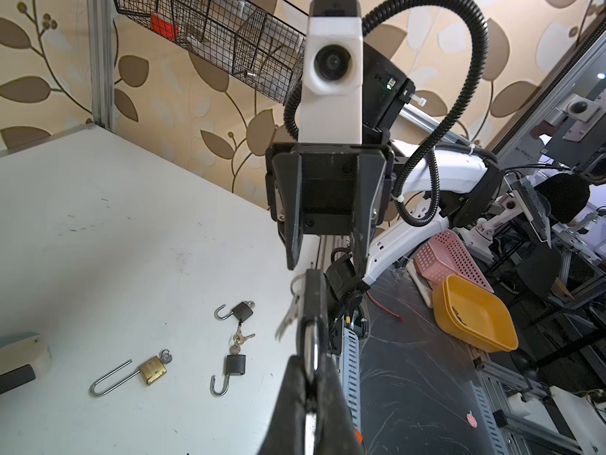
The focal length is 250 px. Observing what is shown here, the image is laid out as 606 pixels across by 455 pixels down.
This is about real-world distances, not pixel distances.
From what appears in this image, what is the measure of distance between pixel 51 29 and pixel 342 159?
76.8cm

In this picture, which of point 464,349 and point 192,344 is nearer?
point 192,344

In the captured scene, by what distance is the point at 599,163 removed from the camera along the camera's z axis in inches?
17.42

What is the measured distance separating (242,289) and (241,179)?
15.32 inches

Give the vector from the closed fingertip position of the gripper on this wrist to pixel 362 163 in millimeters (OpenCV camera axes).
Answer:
(38, -92, 79)

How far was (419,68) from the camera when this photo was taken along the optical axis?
0.588m

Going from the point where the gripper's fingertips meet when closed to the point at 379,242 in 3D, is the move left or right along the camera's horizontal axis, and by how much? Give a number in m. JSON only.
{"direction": "right", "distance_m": 0.151}

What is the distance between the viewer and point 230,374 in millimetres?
427

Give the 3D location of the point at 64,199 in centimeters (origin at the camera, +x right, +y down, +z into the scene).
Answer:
(-48.2, -5.4, 53.0)

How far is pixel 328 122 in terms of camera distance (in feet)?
0.615

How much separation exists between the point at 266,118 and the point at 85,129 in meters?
0.483

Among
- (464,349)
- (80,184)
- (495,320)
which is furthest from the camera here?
(495,320)

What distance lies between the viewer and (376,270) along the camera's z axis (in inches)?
19.55

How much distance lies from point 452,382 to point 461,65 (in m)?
0.709

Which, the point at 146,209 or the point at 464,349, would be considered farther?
the point at 464,349

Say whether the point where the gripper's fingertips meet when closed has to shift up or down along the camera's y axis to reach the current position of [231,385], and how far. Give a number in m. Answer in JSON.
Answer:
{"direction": "down", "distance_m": 0.191}

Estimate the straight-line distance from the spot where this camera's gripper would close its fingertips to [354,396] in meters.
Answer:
0.479

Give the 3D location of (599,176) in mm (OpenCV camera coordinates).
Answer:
(536, -86, 436)

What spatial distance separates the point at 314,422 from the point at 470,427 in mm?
700

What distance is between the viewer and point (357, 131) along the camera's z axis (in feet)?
0.628

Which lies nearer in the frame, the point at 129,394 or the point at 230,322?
the point at 129,394

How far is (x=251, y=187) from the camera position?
83.8cm

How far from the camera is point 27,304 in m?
0.387

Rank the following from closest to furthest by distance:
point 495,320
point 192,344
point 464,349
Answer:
point 192,344, point 464,349, point 495,320

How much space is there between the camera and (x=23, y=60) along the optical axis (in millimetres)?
540

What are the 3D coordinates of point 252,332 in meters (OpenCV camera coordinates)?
(-0.096, 0.191, 0.496)

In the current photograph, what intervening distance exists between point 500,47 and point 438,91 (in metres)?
0.141
